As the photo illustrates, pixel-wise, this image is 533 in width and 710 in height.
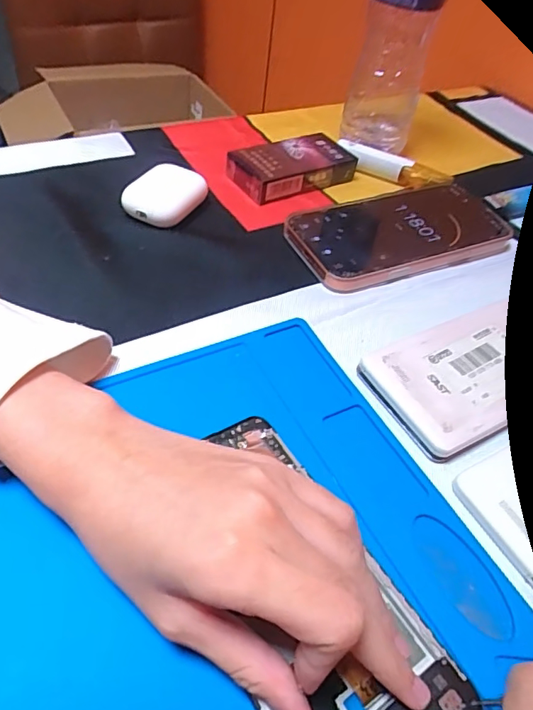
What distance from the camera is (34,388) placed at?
21.3 centimetres

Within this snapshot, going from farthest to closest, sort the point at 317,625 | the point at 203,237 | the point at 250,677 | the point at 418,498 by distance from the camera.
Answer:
the point at 203,237 → the point at 418,498 → the point at 250,677 → the point at 317,625

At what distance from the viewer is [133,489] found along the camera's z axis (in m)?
0.184

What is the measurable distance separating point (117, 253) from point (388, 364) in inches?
7.48

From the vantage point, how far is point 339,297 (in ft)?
1.117

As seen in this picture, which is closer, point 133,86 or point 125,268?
point 125,268

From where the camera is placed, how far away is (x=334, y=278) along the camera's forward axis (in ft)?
1.122

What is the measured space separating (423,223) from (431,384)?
15.6 cm

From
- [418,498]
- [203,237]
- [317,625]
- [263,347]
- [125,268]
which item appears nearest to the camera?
[317,625]

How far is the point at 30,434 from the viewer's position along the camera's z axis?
0.199 m

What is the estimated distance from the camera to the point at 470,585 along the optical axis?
222 millimetres

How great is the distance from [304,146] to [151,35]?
88.1cm

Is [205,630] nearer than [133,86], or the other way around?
[205,630]

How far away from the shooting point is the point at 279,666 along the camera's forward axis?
173 millimetres

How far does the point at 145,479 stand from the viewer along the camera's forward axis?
185 mm

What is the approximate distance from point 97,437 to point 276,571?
3.56 inches

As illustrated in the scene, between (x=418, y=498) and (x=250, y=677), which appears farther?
(x=418, y=498)

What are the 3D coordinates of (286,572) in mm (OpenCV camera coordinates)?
(6, 66, 156)

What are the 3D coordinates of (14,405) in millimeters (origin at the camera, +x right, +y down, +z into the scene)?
(-100, 20, 205)

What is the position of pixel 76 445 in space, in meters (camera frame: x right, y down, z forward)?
(-0.074, 0.035, 0.200)

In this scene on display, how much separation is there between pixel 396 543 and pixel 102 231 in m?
0.272

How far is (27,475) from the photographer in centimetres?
19.8

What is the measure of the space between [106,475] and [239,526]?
61 millimetres
